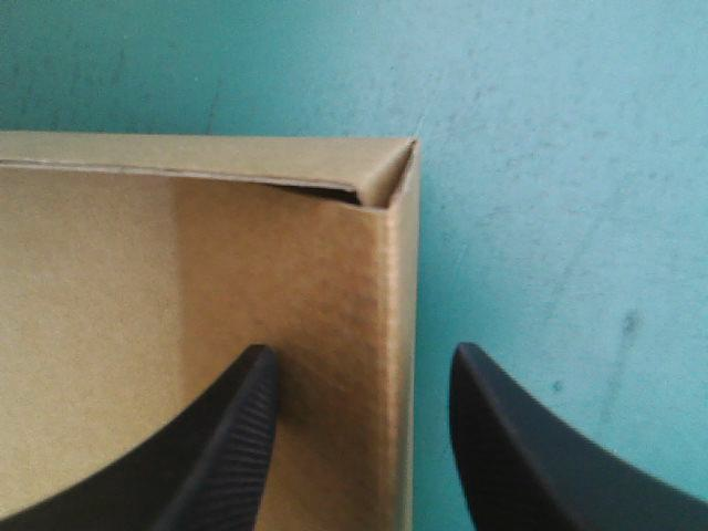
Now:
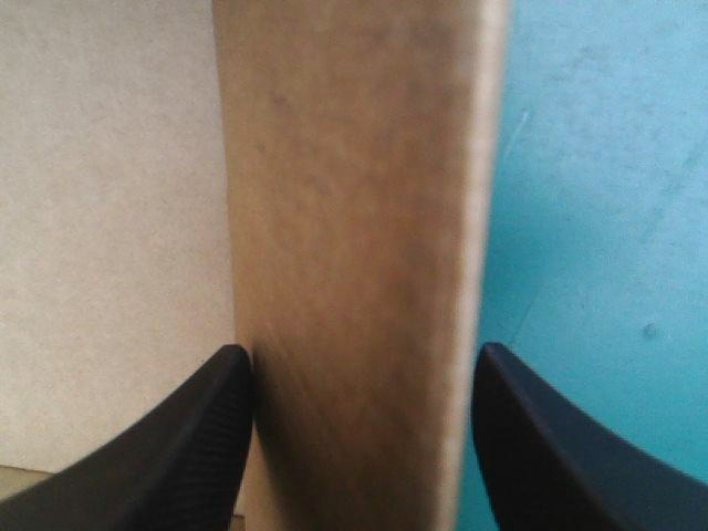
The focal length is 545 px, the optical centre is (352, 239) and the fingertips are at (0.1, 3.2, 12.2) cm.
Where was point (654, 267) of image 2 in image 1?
[554, 342]
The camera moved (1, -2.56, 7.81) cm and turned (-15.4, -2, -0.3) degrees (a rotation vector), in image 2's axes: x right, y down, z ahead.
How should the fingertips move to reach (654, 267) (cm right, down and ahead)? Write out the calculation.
Same point in image 1: (554, 342)
Lens distortion: small
With the camera's turn undone = (554, 342) rotated by (15.4, 2, 0.3) degrees = (573, 196)
Shift in x = 573 − 654 = -81 px
Pixels from centre = 573 − 352 = 221 px
Depth = (focal length × move right − pixels from centre × move ahead) ÷ shift = (545 × 1 − 221 × 7.81) ÷ (-81) = (545 − 1726.01) ÷ (-81) = -1181.01 ÷ (-81) = 14.6 cm
Right of the camera = (x − centre x) × depth ÷ focal length = (654 − 352) × 14.6 ÷ 545 = 8.1 cm
Down from the camera = (y − centre y) × depth ÷ focal length = (267 − 239) × 14.6 ÷ 545 = 0.8 cm
Offset = (right, down, depth) − fingertips = (8.1, 0.8, 14.6) − (0.1, 3.2, 12.2) = (8.0, -2.4, 2.4) cm
Between the fingers? no
